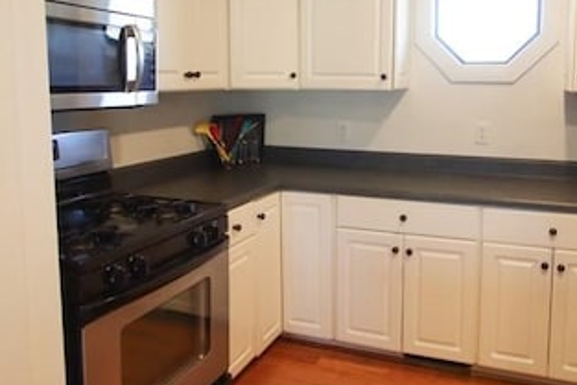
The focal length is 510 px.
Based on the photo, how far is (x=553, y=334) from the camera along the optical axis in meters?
2.31

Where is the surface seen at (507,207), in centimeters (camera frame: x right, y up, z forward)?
(102, -6, 228)

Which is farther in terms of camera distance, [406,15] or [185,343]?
[406,15]

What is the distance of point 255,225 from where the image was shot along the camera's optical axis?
2.53m

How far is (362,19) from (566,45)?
107cm

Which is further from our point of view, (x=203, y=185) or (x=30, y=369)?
(x=203, y=185)

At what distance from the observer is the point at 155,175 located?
2.81 meters

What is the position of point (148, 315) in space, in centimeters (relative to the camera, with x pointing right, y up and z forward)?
(-45, -40, 183)

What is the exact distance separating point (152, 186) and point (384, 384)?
4.86 ft

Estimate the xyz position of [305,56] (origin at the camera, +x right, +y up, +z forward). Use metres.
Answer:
(0.11, 0.78, 2.83)

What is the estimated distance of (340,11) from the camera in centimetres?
270

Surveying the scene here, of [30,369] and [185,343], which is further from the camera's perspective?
[185,343]

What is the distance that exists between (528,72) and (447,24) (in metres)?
0.54

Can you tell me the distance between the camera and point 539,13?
2560 millimetres

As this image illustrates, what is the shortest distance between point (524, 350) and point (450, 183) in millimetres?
867

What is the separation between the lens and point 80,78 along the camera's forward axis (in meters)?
1.84

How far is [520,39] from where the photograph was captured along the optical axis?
2646 millimetres

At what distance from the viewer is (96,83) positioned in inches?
74.8

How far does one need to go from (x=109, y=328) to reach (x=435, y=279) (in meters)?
1.52

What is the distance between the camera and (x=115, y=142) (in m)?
2.56

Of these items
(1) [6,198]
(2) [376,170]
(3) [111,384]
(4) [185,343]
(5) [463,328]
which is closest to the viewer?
(1) [6,198]

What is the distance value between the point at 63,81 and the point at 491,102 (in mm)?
2118

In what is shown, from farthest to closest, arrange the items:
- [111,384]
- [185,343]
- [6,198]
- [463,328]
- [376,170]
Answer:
[376,170]
[463,328]
[185,343]
[111,384]
[6,198]
